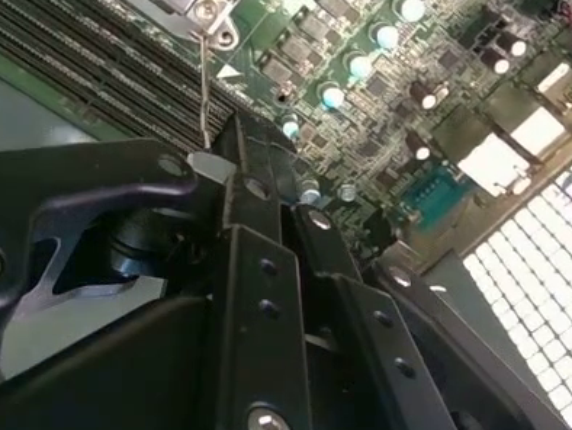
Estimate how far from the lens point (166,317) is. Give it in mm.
81

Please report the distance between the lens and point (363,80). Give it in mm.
224

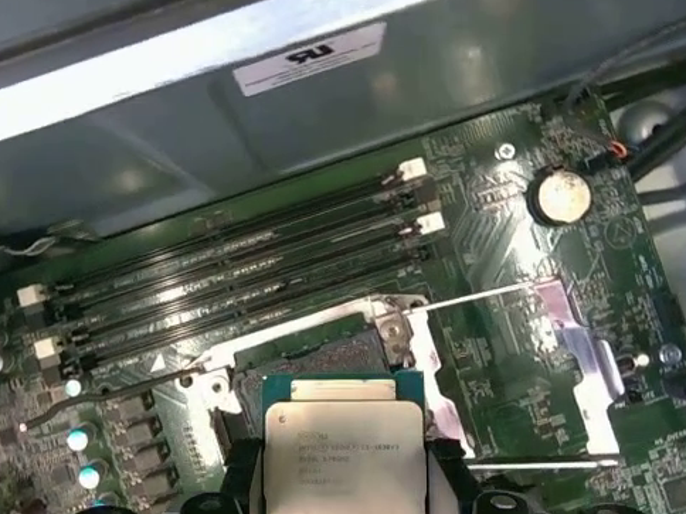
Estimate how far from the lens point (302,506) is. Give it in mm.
151

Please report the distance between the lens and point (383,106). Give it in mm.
169

